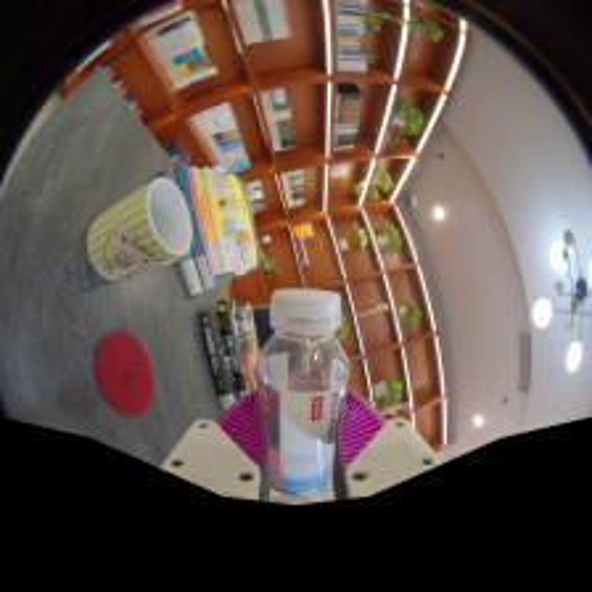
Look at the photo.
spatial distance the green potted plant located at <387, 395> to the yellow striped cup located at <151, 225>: 240.9 cm
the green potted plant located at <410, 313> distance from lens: 217.9 cm
